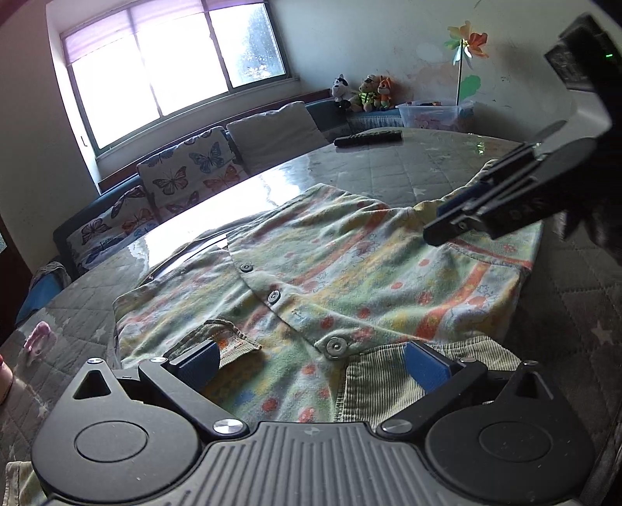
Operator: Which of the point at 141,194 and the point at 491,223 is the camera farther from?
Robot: the point at 141,194
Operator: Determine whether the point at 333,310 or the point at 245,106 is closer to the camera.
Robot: the point at 333,310
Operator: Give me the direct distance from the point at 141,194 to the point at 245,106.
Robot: 144.7 centimeters
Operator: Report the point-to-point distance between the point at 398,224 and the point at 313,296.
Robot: 11.4 centimeters
